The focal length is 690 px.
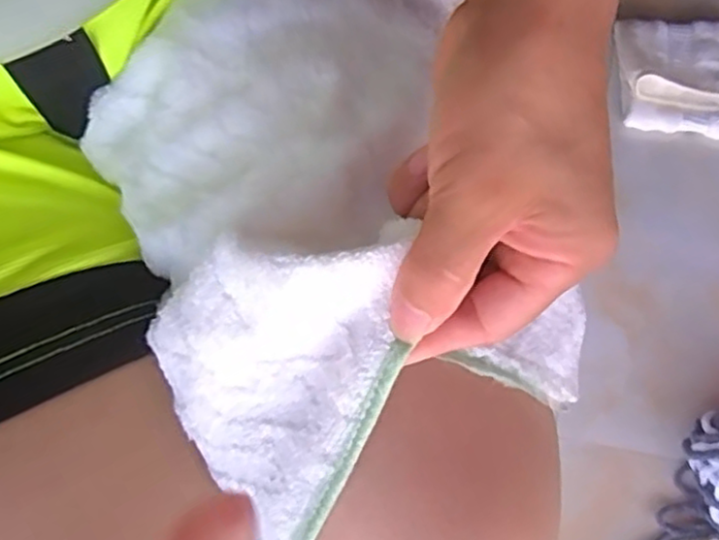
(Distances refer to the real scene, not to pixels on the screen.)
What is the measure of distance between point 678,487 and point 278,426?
0.48m

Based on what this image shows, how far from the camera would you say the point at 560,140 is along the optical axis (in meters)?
0.18

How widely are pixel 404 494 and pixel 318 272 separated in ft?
0.26

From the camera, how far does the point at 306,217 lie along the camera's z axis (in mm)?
237

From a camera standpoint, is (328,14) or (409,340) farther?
(328,14)

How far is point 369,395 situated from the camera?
0.22 meters

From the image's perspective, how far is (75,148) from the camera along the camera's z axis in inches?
13.25

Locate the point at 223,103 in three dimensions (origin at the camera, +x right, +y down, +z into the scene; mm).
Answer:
(-52, -66, 288)

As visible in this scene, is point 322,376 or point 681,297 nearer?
point 322,376

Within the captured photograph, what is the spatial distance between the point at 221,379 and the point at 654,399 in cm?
49.8

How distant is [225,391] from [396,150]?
0.10 m

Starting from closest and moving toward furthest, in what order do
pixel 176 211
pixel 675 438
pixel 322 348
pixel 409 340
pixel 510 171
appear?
pixel 510 171 → pixel 409 340 → pixel 322 348 → pixel 176 211 → pixel 675 438

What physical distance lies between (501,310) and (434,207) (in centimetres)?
4.0

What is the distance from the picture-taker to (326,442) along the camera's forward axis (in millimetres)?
235

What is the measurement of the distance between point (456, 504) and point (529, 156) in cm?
11.9

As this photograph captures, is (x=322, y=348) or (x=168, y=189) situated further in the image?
(x=168, y=189)

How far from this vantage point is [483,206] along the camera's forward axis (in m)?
0.19

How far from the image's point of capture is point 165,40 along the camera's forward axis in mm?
303

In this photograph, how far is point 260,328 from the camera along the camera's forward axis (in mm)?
231

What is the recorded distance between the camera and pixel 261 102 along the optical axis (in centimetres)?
28.2

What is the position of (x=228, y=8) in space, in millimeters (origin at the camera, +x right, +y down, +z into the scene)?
(-51, -107, 297)

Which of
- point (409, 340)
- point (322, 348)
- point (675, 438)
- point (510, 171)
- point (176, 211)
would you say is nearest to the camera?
point (510, 171)

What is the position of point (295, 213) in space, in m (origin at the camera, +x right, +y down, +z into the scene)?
(-0.020, -0.019, 0.237)
